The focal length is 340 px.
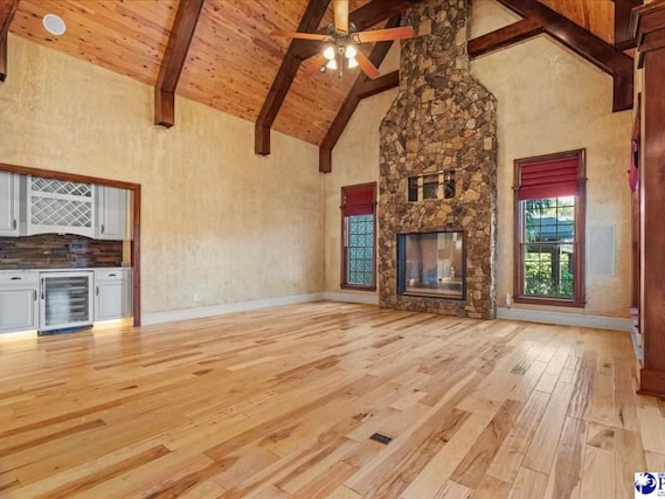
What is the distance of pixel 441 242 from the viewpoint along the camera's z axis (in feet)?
20.1

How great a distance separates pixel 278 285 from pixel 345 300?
5.08ft

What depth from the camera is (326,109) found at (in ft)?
24.1

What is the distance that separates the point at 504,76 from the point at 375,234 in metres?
3.61

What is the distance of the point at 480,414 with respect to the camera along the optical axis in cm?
222

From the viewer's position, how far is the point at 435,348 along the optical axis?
3785 mm

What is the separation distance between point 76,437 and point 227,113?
5575mm

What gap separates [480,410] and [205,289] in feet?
16.0

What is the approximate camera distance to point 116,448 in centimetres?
189

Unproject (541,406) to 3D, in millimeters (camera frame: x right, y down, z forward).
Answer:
(1438, 1076, 2340)

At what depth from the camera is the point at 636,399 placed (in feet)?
8.01

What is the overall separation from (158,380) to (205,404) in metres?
0.74

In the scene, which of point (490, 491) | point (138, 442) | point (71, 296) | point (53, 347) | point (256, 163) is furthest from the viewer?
point (256, 163)

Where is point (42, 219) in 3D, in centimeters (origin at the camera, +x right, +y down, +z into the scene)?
(-393, -41, 476)

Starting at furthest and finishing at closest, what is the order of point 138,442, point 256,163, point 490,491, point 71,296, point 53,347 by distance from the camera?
point 256,163
point 71,296
point 53,347
point 138,442
point 490,491

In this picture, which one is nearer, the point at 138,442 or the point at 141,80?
the point at 138,442

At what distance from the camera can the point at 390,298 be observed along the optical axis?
660cm

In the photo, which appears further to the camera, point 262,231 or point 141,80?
point 262,231

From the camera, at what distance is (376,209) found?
7233 millimetres

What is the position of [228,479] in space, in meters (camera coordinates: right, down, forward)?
(-0.48, 1.07, 1.61)

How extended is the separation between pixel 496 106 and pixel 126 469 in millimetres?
6364

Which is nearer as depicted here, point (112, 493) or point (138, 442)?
point (112, 493)

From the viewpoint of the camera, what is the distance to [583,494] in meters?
1.45
